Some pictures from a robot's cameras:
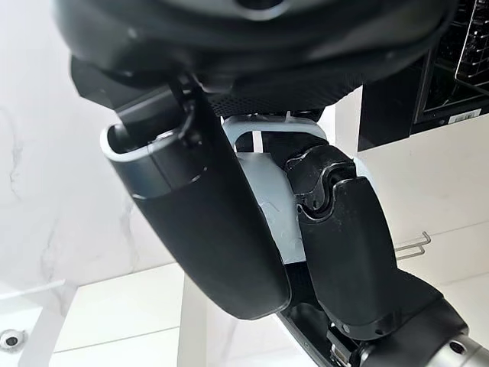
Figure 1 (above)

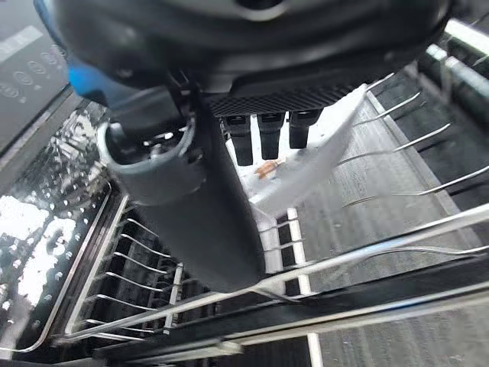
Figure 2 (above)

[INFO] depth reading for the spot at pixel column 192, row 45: 4.1 cm
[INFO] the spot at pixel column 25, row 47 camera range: 21.5 cm
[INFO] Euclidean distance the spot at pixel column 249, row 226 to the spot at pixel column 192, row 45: 4.7 cm
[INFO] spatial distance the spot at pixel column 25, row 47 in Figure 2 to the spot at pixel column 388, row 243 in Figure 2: 33.4 cm
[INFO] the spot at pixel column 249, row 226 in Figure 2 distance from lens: 6.8 cm
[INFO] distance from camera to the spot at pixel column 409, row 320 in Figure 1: 9.6 cm
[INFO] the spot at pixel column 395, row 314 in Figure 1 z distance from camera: 9.5 cm
